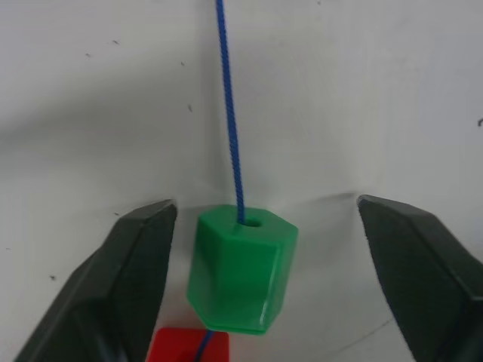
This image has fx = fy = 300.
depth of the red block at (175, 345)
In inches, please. It's 3.9 in away.
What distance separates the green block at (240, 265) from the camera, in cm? The depth is 8.3 cm.
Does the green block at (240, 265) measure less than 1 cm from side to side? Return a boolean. False
